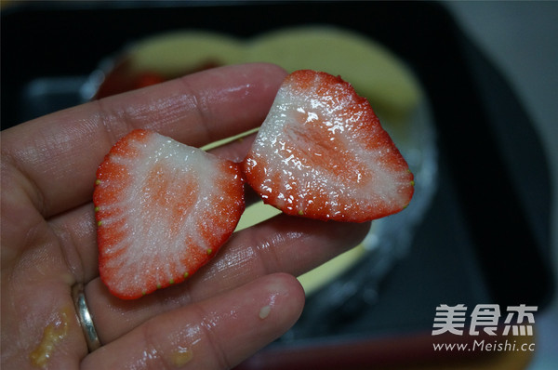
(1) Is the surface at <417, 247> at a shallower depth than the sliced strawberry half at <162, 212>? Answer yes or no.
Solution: No.
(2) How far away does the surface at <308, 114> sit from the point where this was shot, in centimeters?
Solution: 18.7 cm.
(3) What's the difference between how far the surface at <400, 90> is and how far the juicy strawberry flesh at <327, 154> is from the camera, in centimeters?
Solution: 9.1 cm.
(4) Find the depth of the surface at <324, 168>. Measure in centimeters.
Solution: 18.4 cm.
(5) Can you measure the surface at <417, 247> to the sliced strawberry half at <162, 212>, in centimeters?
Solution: 10.8 cm.
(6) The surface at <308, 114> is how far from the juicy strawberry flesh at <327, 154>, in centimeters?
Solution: 1.1 cm.
